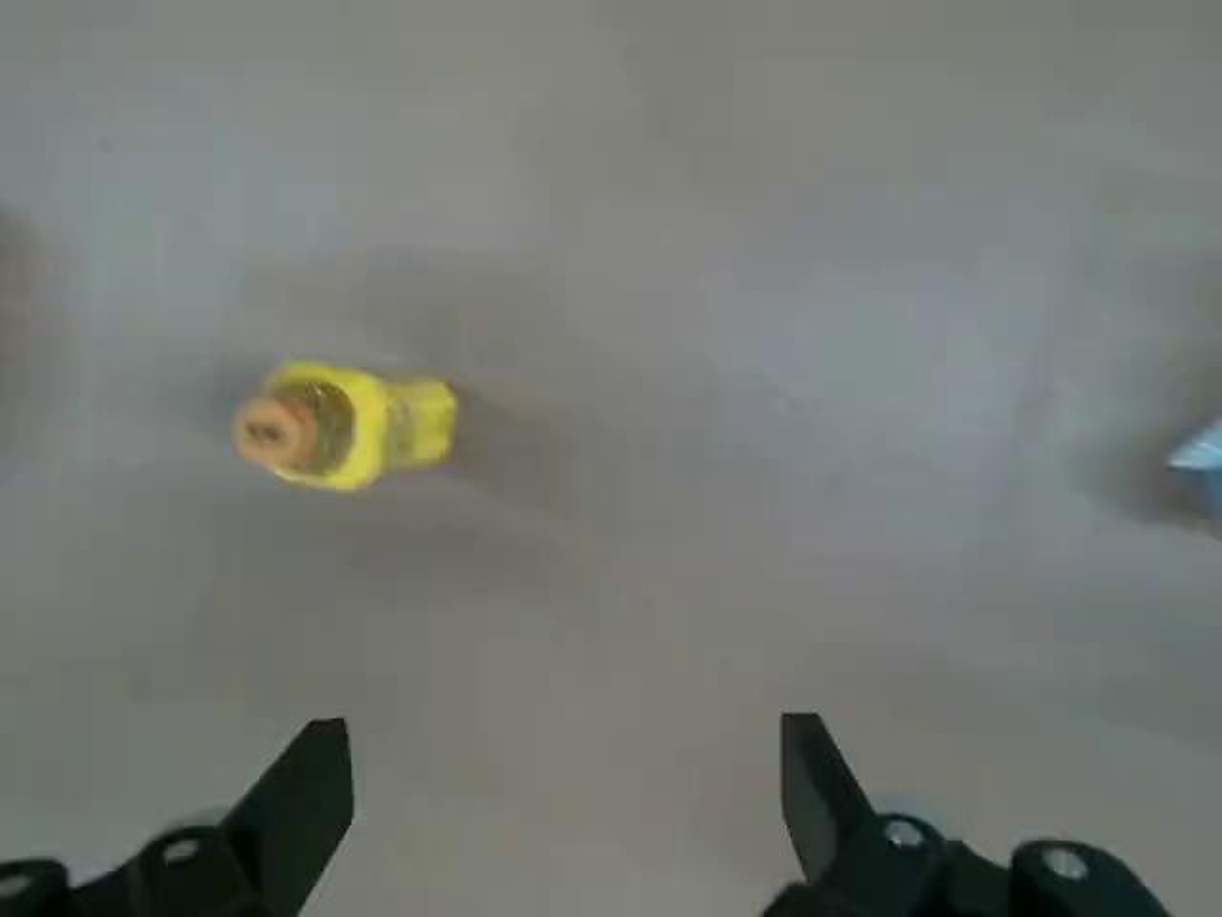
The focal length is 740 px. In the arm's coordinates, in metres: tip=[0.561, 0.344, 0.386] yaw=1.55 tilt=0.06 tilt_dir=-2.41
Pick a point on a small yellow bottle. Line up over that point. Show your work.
Small yellow bottle: pixel (325, 425)
Going straight down, the gripper lands at: (624, 499)
Error right in the image: about -0.129 m
Error up in the image: about 0.058 m
Image right, in the arm's axes = (cos(yaw), sin(yaw)) = (cos(1.55), sin(1.55)) = (0.021, 1.000)
Image up, in the arm's axes = (-sin(yaw), cos(yaw)) = (-1.000, 0.021)
Move = error right * image right + error up * image up = -0.129 * (0.021, 1.000) + 0.058 * (-1.000, 0.021) = (-0.061, -0.128) m
New position = tip + move = (0.561, 0.344) + (-0.061, -0.128) = (0.500, 0.216) m
Distance to move = sqrt((-0.061)^2 + (-0.128)^2) = 0.142 m
Already lined up (within 0.02 m)? 0.142 >= 0.02, so no
